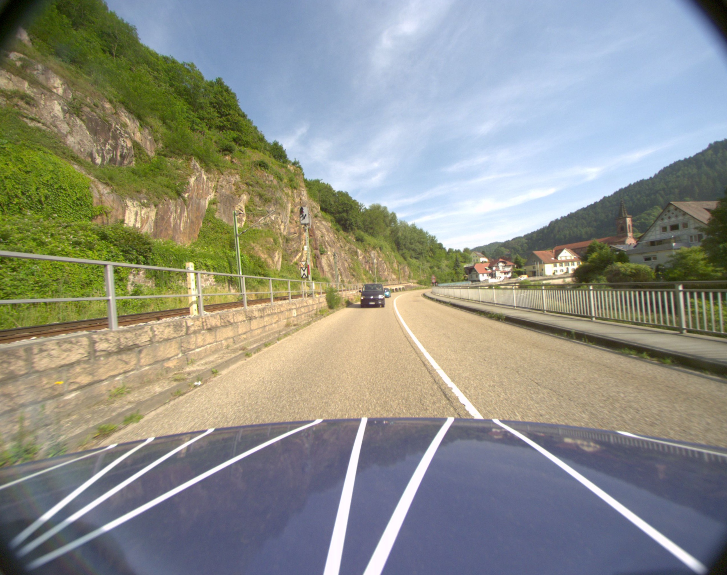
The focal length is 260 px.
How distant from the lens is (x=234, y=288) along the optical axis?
2173cm

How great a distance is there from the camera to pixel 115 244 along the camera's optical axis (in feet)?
42.2

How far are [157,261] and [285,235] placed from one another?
29368 millimetres

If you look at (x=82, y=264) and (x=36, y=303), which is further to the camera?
(x=82, y=264)

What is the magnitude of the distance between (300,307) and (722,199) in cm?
4770

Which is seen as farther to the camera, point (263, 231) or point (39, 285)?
point (263, 231)

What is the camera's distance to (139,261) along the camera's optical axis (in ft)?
44.4

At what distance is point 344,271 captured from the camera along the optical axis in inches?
2392

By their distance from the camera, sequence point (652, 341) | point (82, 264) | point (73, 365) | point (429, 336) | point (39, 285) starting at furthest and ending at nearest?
point (82, 264)
point (39, 285)
point (429, 336)
point (652, 341)
point (73, 365)

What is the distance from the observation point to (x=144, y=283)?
1417 cm

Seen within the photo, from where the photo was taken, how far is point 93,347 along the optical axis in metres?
3.55

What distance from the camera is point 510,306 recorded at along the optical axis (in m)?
13.4

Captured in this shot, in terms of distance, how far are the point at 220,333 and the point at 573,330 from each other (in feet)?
33.1

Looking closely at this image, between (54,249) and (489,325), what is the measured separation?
1803cm

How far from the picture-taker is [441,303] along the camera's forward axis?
75.2 ft

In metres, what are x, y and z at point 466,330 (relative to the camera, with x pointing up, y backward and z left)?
(-1.52, -9.55, -3.78)

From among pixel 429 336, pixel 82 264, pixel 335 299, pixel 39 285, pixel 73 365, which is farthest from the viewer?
pixel 335 299

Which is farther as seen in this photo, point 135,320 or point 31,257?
point 31,257

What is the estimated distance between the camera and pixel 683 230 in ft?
150

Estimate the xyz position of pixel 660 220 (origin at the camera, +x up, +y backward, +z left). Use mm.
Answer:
(13373, -48743, -56409)

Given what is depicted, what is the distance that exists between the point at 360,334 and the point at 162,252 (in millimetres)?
13606

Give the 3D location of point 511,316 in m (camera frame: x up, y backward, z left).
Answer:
(-1.18, -11.40, -6.56)

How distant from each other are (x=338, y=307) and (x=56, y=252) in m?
14.1
